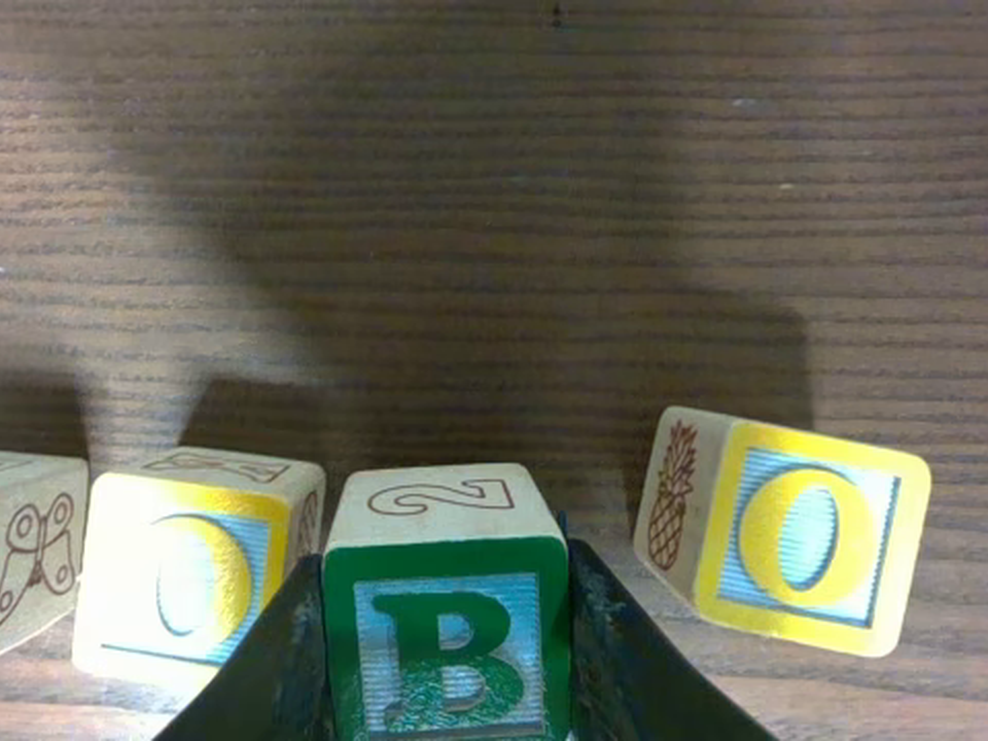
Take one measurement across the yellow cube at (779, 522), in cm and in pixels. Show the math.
Actual size ≈ 3.0 cm
Edges: (757, 633), (799, 430)
Size in the image = sqrt((799 - 757)^2 + (633 - 430)^2) = 207 px
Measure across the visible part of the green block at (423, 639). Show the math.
Actual size ≈ 2.5 cm
Edges: (328, 639), (569, 639)
Size in the image = 569 - 328 = 241 px
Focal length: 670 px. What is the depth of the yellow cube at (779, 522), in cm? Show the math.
Depth = focal length * actual size / size in the image = 670 * 3.0 / 207 = 9.7 cm
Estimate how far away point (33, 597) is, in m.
0.112
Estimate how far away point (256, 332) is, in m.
0.127
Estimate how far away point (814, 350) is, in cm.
12.4
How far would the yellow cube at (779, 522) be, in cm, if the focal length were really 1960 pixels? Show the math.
Depth = focal length * actual size / size in the image = 1960 * 3.0 / 207 = 28.4 cm
